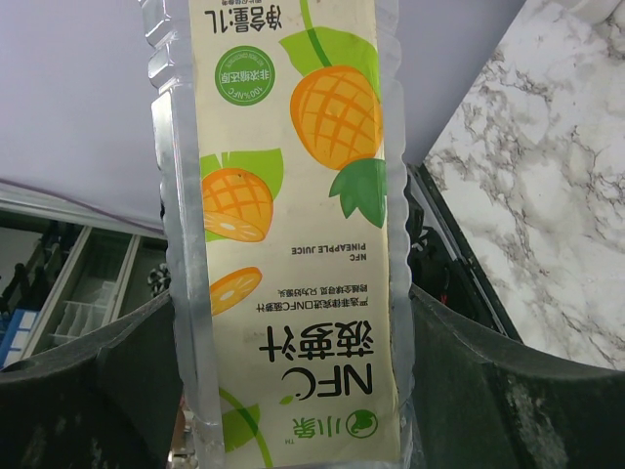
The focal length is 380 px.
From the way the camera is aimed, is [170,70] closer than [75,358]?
No

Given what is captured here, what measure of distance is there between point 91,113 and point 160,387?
2.415ft

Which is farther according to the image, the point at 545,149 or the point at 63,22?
the point at 63,22

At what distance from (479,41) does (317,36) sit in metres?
0.693

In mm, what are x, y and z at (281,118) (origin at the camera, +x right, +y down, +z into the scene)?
(-9, -33, 106)

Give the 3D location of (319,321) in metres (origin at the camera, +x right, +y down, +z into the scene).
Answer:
(0.001, 0.024, 0.110)

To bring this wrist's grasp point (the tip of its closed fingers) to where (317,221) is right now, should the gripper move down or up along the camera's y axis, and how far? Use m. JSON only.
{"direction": "up", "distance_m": 0.024}

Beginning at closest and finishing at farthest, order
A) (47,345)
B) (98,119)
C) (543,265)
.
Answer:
(543,265) → (98,119) → (47,345)

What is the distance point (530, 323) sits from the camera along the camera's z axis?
19.01 inches

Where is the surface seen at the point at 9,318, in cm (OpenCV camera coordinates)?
(-202.7, 53.4, 250.1)

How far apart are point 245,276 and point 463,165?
637mm

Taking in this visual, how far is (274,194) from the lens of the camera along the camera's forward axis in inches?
4.23

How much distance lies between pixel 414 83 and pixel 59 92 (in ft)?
2.068

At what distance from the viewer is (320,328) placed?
110mm

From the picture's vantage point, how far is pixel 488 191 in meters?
0.597

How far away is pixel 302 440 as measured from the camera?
112mm

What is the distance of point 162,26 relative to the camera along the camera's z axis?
4.21 inches

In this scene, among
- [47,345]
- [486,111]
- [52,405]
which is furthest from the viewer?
[47,345]

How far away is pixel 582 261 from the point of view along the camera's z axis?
43.5 centimetres

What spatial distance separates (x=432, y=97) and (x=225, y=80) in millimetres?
704

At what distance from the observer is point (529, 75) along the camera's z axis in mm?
559

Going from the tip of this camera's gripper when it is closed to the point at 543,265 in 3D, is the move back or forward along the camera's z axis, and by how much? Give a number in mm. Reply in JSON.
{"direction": "forward", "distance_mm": 333}

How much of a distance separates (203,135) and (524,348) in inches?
3.73

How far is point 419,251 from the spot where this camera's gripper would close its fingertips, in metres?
0.587

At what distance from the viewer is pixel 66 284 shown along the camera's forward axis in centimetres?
277.6

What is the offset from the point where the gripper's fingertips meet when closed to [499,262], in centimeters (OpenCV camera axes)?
(27.1, 1.7, 40.0)

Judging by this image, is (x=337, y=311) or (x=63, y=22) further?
(x=63, y=22)
